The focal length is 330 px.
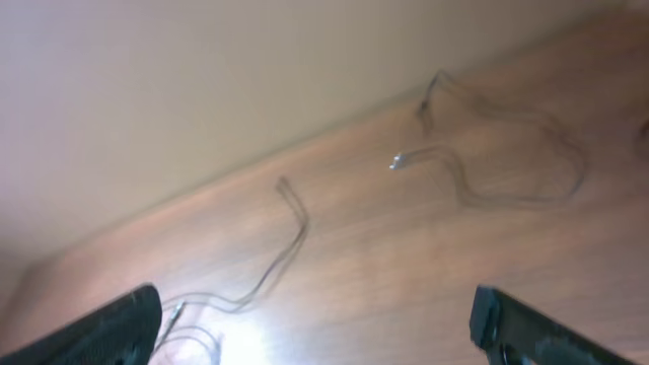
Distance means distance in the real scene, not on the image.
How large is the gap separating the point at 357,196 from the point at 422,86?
271 millimetres

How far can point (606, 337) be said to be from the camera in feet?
1.156

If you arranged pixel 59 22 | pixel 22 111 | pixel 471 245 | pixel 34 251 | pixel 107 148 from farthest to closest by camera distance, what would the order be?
pixel 34 251
pixel 107 148
pixel 22 111
pixel 59 22
pixel 471 245

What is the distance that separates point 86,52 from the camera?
53.9 centimetres

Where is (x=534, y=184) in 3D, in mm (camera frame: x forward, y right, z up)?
(473, 310, -3)

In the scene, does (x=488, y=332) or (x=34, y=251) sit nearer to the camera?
(x=488, y=332)

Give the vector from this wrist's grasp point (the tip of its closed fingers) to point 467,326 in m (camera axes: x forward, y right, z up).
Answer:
(0.316, 0.185, -0.148)

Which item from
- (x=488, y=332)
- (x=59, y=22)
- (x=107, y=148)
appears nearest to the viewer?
(x=488, y=332)

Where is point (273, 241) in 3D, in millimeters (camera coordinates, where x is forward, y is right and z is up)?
(619, -90, -113)

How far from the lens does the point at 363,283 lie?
50.0 centimetres

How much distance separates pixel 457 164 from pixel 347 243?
8.88 inches

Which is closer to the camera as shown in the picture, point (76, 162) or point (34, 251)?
point (76, 162)

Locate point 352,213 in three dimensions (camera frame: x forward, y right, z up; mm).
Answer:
(579, 55, -55)

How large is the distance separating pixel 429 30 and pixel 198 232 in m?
0.616

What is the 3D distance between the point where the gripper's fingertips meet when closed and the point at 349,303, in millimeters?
426

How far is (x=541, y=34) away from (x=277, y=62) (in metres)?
0.497

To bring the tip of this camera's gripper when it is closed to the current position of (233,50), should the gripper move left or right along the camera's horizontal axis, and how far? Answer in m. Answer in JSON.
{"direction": "left", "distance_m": 0.151}

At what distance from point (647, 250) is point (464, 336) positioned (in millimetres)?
230

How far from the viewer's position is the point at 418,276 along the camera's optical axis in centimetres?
47.2

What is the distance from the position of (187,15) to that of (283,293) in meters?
0.474

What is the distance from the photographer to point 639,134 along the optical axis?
1.479ft

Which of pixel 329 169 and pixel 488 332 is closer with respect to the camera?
pixel 488 332

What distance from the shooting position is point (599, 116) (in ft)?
1.600

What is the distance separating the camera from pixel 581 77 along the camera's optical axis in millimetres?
535

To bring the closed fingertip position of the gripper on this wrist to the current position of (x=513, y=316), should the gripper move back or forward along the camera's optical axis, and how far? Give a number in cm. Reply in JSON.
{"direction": "back", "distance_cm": 1.7}

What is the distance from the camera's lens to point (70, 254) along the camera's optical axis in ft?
2.933

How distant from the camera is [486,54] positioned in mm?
635
